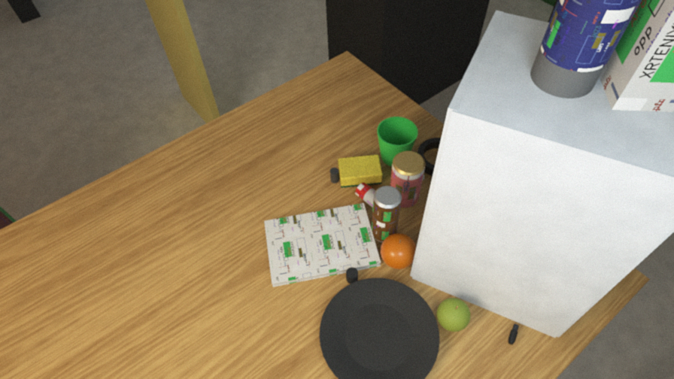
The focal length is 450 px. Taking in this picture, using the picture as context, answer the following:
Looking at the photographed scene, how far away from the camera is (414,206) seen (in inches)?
39.39

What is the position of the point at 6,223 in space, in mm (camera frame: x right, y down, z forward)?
(-1119, 116, 1532)

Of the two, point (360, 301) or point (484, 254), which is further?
point (360, 301)

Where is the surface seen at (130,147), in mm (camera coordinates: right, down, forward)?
(-1075, -217, 2356)

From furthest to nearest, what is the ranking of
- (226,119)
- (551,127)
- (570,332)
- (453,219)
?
(226,119)
(570,332)
(453,219)
(551,127)

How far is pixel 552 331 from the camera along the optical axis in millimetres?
807

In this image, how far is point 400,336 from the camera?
2.710ft

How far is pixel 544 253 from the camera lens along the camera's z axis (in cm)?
65.5

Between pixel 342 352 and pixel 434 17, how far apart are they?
170.4cm

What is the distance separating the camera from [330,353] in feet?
2.619

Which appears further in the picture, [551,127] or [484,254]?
[484,254]

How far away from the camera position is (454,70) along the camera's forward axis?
2.481 metres

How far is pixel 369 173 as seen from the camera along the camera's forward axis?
1015 mm

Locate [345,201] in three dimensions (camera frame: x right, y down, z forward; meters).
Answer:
(0.019, 0.028, 1.013)

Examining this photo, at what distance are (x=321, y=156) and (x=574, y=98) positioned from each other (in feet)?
2.101

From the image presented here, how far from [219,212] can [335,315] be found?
356 mm

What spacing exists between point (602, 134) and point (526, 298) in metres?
0.358

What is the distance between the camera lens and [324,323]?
82.8cm

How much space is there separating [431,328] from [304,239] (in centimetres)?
30.7

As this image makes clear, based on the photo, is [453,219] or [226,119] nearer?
[453,219]

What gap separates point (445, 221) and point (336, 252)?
0.939 ft

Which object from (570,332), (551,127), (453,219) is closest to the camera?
(551,127)

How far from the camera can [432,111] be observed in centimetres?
245.2
